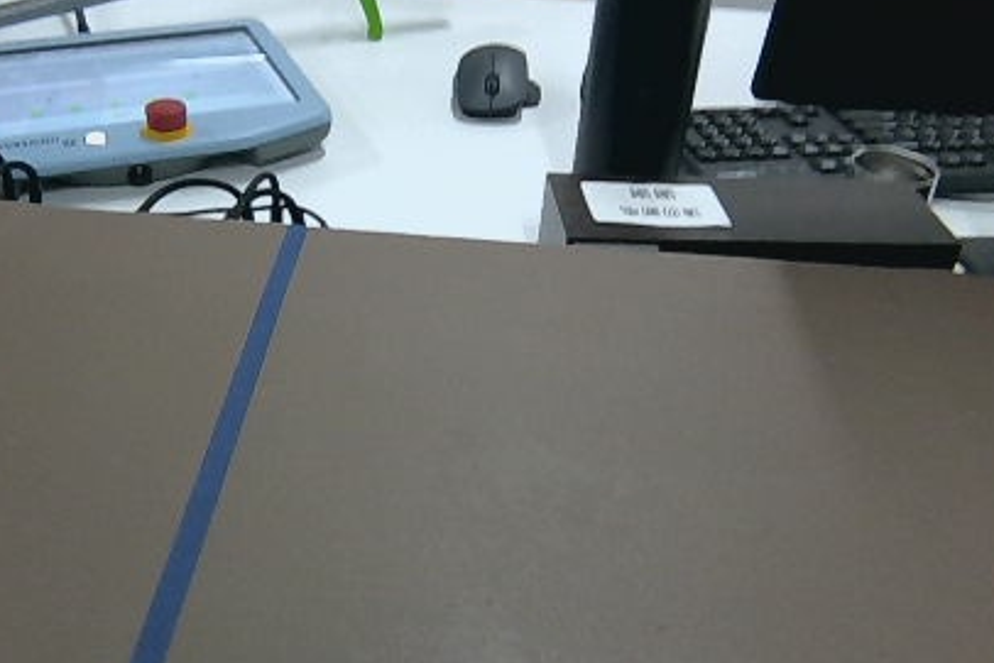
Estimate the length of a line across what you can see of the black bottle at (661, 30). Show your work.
Physical size ≈ 6.6 cm
Opposite edges: (593, 19), (702, 37)
Apparent size = √((702 - 593)² + (37 - 19)²) = 110 px
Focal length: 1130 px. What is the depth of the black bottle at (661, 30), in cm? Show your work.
Depth = focal length × physical size / apparent size = 1130 × 6.6 / 110 = 67.8 cm
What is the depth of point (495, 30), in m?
1.08
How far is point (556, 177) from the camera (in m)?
0.68
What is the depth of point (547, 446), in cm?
42.8
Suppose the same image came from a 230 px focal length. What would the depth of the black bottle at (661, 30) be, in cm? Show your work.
Depth = focal length × physical size / apparent size = 230 × 6.6 / 110 = 13.8 cm
